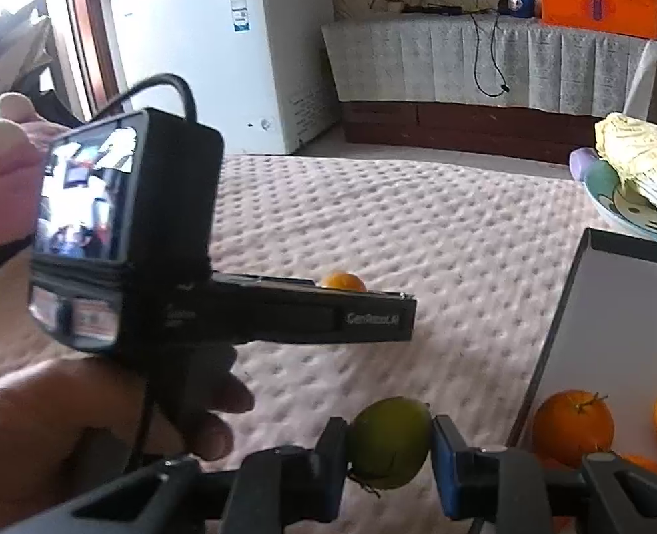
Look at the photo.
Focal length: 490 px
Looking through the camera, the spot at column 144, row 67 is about 1967 mm away.
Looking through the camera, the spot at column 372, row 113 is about 1901 mm away.
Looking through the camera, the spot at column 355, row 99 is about 1907 mm away.
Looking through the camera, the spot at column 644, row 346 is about 252 mm away.
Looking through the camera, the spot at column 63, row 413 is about 143 mm away.
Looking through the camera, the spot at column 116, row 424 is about 154 mm away.
